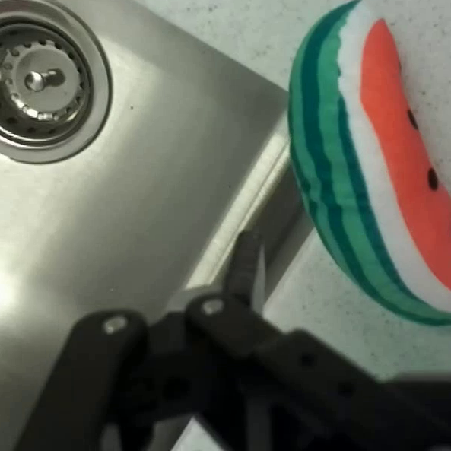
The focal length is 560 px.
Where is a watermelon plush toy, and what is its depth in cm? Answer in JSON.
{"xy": [401, 246], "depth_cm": 18.9}
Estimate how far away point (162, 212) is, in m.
0.408
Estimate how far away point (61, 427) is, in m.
0.084
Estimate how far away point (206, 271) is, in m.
0.403
